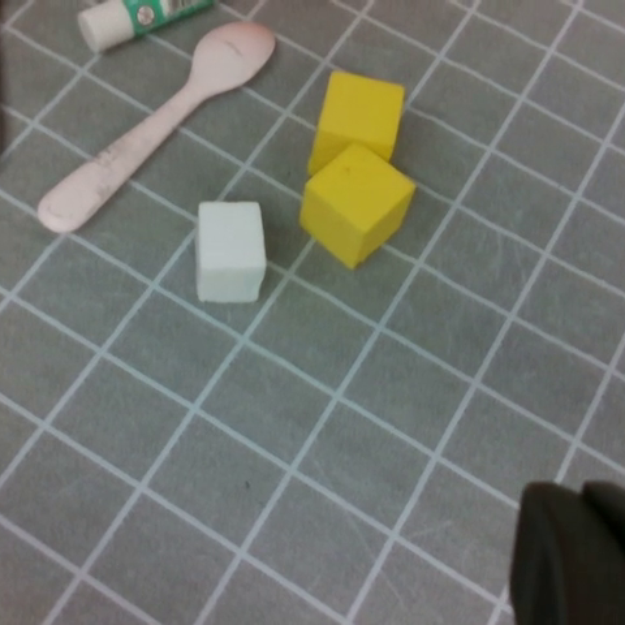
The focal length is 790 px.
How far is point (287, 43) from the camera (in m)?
0.428
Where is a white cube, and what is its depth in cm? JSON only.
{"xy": [229, 249], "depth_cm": 33.2}
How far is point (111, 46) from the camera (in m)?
0.407
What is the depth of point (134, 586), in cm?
31.2
